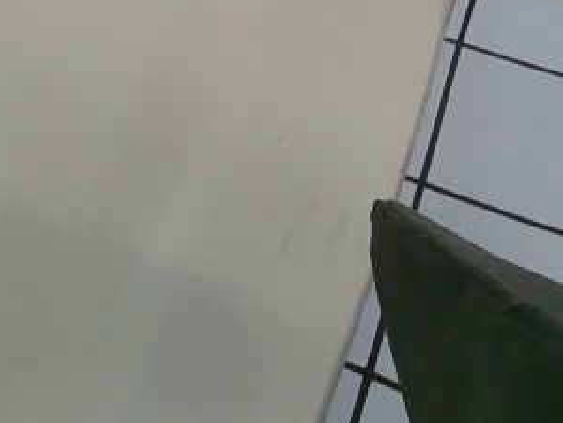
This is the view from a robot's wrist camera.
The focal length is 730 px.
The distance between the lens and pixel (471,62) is 13.5 inches.
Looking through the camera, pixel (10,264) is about 10.4 inches away.
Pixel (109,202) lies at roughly 11.1 inches from the camera.
